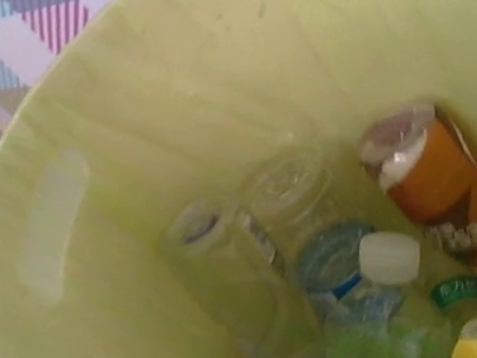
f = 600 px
- To get rid of the orange-brown bottle at (415, 154) with a single half-width crop, which side should I cut away, left or right?
= right
- The orange-brown bottle at (415, 154) should sit in the middle of the final image. Trimming is not allowed, only adding canvas: which side, right or left?
= right
